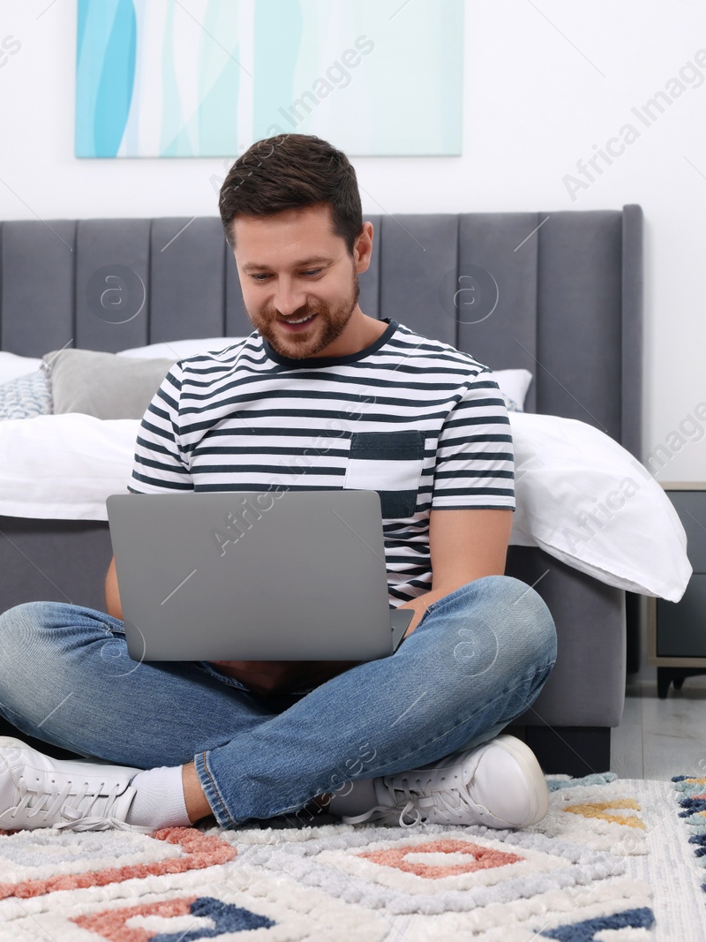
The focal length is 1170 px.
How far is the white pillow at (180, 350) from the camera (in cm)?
311.1
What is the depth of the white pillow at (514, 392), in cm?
301.8
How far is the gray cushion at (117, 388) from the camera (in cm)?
272.7
